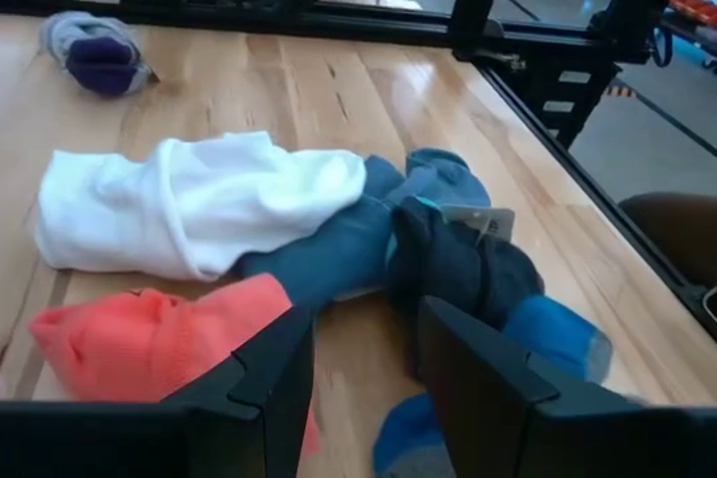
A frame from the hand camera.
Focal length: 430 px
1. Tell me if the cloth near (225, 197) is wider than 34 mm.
yes
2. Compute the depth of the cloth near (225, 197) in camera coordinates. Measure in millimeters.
207
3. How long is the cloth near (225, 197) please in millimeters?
157
